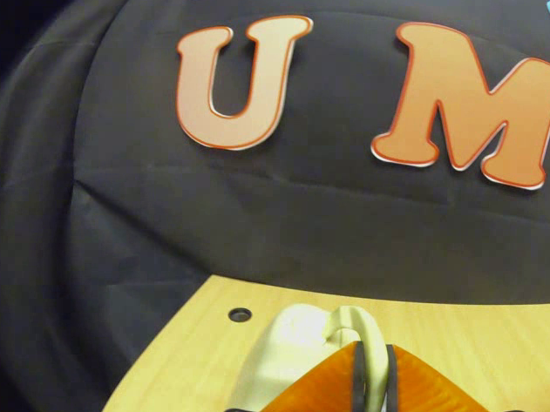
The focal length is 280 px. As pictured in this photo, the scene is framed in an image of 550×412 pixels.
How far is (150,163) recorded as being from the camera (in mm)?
675

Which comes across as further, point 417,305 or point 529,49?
point 417,305

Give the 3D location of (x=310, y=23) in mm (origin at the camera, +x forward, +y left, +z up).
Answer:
(421, -25, 386)

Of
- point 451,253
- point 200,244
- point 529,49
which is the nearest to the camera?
point 529,49

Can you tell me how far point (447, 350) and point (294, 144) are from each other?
2.004ft

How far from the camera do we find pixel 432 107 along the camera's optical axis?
0.404 metres

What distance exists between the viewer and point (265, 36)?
0.460 m

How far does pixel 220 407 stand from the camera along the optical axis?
37.4cm

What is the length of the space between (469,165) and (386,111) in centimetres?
19.6

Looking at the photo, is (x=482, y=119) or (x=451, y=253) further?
(x=451, y=253)

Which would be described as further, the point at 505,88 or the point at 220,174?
the point at 220,174

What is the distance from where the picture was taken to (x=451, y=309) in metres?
0.580

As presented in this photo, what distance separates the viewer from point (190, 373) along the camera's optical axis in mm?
453

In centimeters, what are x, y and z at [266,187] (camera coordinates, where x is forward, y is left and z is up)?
(59.6, 2.0, 4.4)

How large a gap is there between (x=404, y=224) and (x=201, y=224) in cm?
48.3

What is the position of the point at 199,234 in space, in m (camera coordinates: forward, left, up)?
(0.710, 0.202, -0.079)

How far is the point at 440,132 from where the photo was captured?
1.382 feet

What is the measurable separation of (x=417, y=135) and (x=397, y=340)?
50.6 cm

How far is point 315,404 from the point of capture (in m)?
0.078

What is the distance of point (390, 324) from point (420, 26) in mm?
737

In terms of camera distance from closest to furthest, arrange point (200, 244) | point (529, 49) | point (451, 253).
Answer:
point (529, 49) → point (451, 253) → point (200, 244)

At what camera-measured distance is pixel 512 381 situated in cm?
30.9

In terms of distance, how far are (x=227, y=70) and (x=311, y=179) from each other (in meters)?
0.323
